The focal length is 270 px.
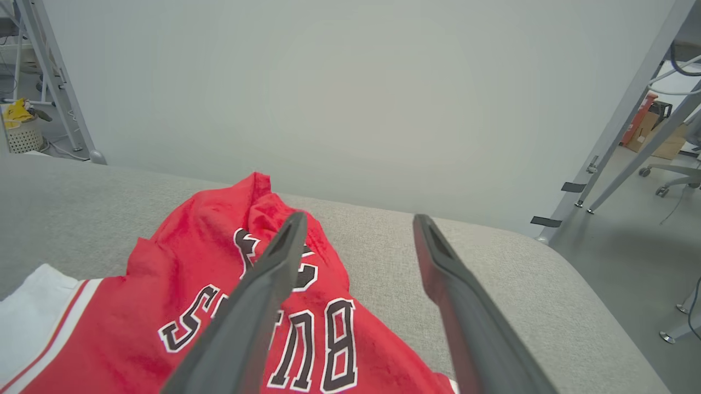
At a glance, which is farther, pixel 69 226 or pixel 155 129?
pixel 155 129

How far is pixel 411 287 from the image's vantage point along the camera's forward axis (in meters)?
0.286

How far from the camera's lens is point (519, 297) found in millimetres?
299

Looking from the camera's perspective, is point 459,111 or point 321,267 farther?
point 459,111

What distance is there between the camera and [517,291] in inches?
12.11

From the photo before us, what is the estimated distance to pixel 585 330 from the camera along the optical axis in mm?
277

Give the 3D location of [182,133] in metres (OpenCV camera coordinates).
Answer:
(-0.405, -0.151, 0.643)

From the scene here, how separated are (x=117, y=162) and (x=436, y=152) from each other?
0.847 meters

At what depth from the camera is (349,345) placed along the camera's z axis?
0.194 meters

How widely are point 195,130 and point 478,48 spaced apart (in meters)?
0.619

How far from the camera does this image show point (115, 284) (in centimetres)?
22.5

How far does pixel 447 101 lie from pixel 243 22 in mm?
409

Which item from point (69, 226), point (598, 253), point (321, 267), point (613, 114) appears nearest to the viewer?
point (321, 267)

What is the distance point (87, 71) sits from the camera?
0.602m

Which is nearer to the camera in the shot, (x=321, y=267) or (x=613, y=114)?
(x=321, y=267)

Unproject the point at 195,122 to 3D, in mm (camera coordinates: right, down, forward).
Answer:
(-360, -171, 622)

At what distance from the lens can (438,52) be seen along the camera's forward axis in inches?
18.23

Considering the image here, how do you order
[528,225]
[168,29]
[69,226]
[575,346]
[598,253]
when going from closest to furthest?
[575,346]
[69,226]
[168,29]
[528,225]
[598,253]

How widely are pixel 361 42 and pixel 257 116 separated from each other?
0.268m

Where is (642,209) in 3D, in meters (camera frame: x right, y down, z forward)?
(1.678, 0.077, 1.463)

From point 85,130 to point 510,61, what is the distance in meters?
1.017

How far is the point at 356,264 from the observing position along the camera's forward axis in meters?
0.304

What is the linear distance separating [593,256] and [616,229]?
0.366m
